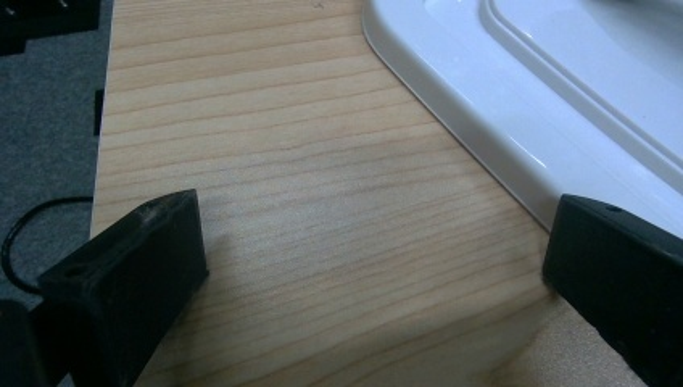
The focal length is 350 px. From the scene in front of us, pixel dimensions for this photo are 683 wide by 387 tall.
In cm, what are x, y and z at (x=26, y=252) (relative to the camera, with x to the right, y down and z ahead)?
(-70.3, 13.0, 77.4)

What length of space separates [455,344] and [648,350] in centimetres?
4.1

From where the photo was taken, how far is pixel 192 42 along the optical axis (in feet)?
0.45

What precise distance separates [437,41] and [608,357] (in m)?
0.11

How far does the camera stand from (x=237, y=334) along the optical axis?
9.3cm

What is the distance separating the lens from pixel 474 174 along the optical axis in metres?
0.11

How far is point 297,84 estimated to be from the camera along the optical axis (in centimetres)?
12.8

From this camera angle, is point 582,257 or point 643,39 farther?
point 643,39

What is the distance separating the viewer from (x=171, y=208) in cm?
7.4

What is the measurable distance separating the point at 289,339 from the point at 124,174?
7.5cm

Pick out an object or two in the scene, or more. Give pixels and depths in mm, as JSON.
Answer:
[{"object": "lid", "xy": [522, 104], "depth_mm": 110}]

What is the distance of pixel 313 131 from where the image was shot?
12.0 cm

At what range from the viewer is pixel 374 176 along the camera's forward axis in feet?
0.37

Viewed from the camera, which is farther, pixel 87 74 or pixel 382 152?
pixel 87 74

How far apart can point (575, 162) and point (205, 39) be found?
0.14 metres

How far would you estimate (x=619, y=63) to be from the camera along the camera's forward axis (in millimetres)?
126

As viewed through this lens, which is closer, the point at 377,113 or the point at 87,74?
the point at 377,113

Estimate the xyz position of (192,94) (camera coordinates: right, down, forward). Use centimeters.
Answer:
(-5.4, -3.6, 12.6)
